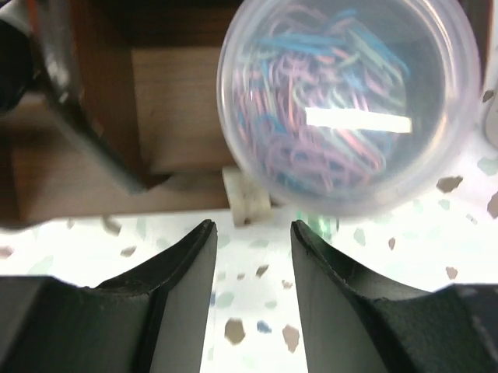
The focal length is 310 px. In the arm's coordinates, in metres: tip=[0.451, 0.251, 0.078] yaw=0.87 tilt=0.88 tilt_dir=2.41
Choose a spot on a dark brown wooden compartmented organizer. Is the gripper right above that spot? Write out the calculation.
Dark brown wooden compartmented organizer: at (135, 105)
Spot straight below the gripper: (252, 227)
Offset right in the picture ≈ -0.045 m
Offset up in the picture ≈ 0.050 m
Picture right, in the arm's axes = (cos(yaw), sin(yaw)) = (cos(0.87), sin(0.87)) = (0.645, 0.764)
Picture up, in the arm's axes = (-sin(yaw), cos(yaw)) = (-0.764, 0.645)
Move = offset right · picture right + offset up · picture up = -0.045 · (0.645, 0.764) + 0.050 · (-0.764, 0.645) = (-0.067, -0.002) m
Goal = tip + move = (0.451, 0.251) + (-0.067, -0.002) = (0.384, 0.249) m
Distance to move = √((-0.067)² + (-0.002)²) = 0.067 m
Lined up (within 0.02 m)? 0.067 ≥ 0.02, so no
